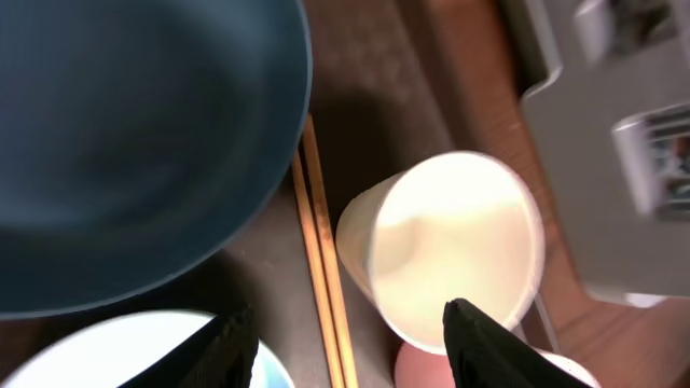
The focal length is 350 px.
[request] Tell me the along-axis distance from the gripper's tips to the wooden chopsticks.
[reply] Around 9.4 centimetres
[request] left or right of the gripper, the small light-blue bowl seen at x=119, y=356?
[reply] Left
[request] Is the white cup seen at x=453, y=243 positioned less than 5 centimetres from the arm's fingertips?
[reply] No
